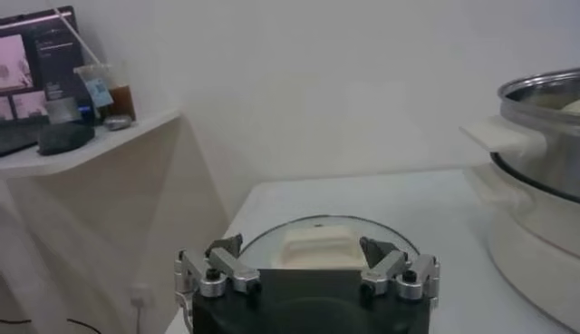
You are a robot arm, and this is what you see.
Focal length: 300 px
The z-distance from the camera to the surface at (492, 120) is 31.8 cm.
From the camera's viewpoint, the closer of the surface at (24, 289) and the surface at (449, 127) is the surface at (449, 127).
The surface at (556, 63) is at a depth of 54.9 cm.
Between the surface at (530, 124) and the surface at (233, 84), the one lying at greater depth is the surface at (233, 84).
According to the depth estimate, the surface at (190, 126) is 74.3 cm from the camera.
